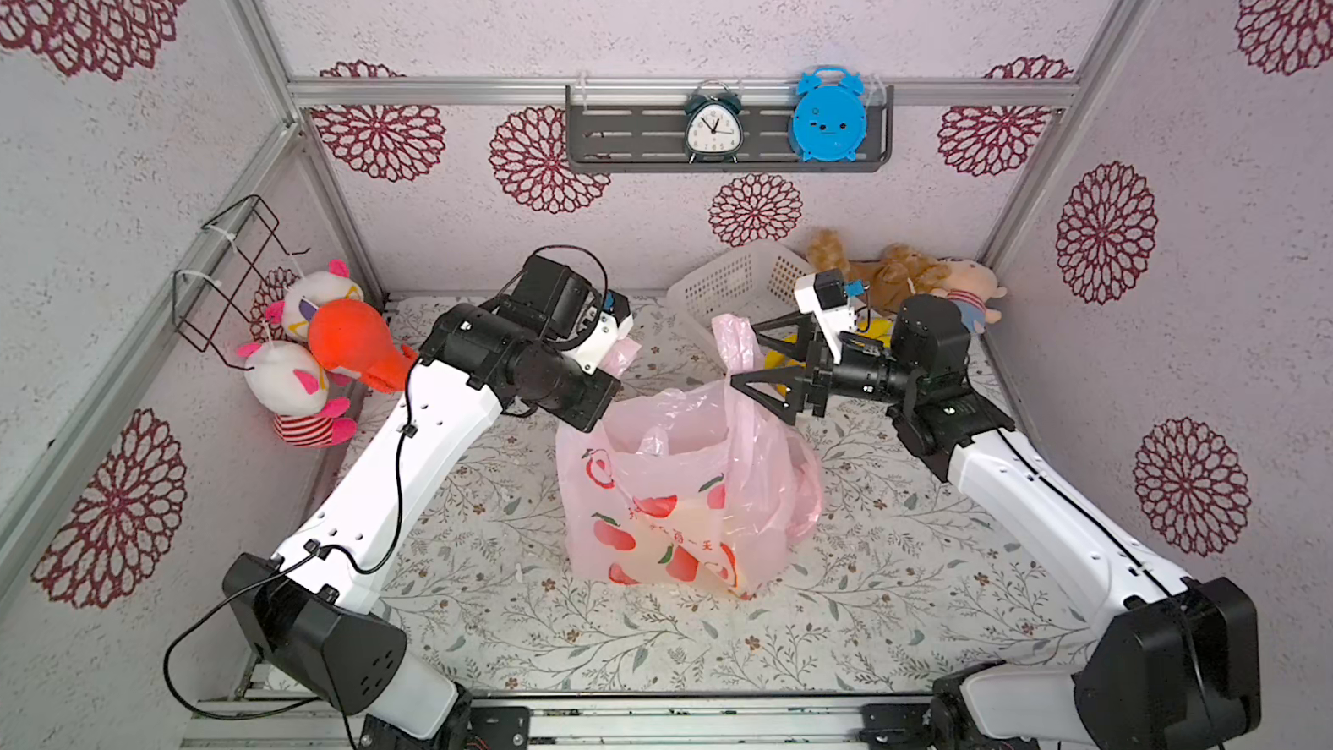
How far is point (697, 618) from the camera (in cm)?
85.3
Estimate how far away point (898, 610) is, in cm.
85.9
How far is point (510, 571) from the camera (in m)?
0.892
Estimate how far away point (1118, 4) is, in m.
0.856
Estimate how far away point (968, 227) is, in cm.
116.7
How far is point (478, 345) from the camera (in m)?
0.496
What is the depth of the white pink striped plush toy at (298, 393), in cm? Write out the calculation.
Actual size ~ 9.1 cm
Opposite edges: (270, 412), (326, 374)
Apparent size = sqrt((326 - 270)**2 + (412 - 374)**2) = 68 px
Focal length ~ 630 px
Distance from the camera = focal length * actual size / apparent size = 630 * 9.1 / 68 = 84.3 cm
